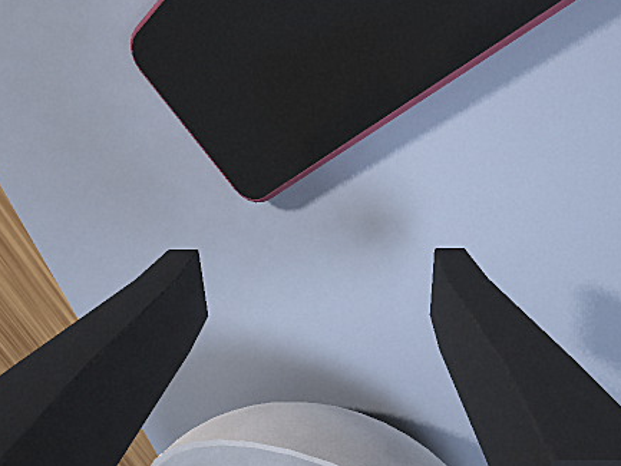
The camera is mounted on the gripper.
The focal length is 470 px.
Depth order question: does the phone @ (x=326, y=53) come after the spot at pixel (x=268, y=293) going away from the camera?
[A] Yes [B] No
B
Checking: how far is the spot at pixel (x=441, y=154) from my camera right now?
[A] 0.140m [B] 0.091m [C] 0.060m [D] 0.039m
A
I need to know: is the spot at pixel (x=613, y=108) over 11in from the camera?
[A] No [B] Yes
A
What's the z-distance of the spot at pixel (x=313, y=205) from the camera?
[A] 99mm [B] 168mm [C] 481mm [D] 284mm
B
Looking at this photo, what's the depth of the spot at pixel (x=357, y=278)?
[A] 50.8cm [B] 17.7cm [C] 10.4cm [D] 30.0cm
B
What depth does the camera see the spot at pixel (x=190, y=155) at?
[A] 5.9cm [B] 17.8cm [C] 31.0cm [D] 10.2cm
B
